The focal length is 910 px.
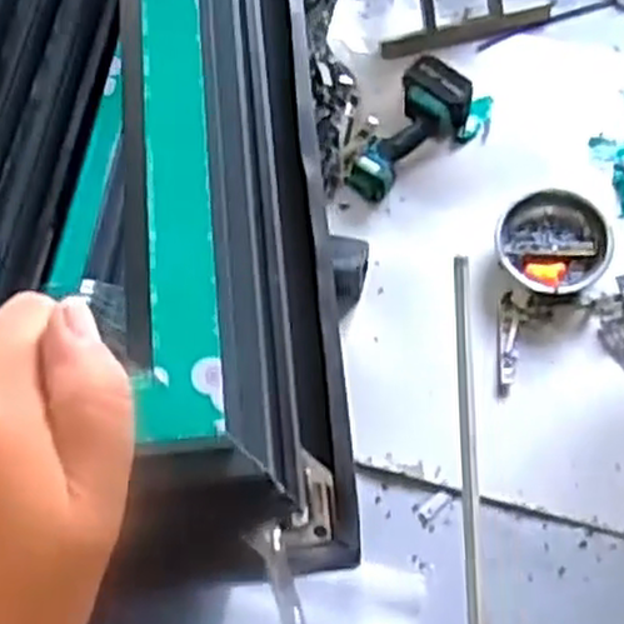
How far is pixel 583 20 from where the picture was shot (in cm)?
165.7

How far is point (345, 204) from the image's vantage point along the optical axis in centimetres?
156.5

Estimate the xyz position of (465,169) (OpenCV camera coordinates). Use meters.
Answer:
(0.261, -0.242, 1.524)

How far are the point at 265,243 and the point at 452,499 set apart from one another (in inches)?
42.89

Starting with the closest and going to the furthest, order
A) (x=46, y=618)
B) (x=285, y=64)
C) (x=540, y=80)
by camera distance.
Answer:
(x=46, y=618) → (x=285, y=64) → (x=540, y=80)

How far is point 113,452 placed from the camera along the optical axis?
255 mm

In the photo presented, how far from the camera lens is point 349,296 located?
142.1 centimetres

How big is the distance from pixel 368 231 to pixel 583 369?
417 mm

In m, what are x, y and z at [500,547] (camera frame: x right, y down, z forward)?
(0.276, 0.344, 1.325)

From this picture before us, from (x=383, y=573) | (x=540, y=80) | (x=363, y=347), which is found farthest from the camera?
(x=540, y=80)

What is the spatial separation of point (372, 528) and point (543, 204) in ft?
1.970

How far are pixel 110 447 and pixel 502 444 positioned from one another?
120.2 centimetres

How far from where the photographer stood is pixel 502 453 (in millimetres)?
1395

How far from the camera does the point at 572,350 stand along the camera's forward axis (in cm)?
143.3

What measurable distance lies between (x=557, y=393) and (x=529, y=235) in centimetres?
26.3

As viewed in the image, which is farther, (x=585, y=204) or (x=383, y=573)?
(x=585, y=204)

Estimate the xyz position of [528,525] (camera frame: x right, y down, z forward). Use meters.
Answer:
(0.319, 0.315, 1.333)

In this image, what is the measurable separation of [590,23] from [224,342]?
1577mm

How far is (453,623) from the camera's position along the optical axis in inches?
51.26

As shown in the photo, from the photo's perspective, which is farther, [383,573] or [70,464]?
[383,573]

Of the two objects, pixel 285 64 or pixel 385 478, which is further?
pixel 385 478

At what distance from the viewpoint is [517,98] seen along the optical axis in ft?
5.237

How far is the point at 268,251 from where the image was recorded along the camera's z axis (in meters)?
0.319
